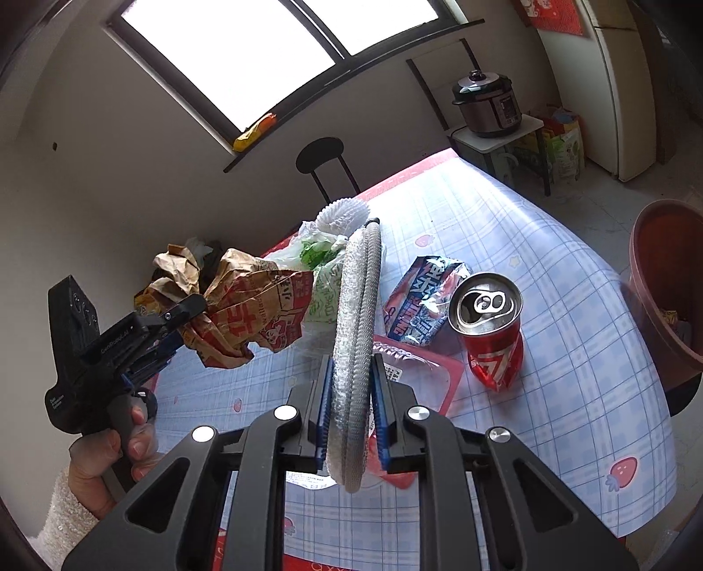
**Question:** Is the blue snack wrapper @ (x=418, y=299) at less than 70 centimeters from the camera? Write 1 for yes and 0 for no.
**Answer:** 1

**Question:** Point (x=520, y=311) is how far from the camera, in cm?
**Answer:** 15.3 centimeters

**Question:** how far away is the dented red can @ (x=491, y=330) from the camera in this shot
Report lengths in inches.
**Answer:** 6.3 inches

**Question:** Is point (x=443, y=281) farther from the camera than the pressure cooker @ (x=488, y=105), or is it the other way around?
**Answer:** the pressure cooker @ (x=488, y=105)

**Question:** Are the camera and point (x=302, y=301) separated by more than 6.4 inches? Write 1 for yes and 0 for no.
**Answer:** 1

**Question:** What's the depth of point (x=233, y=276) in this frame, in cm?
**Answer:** 22.8 centimeters

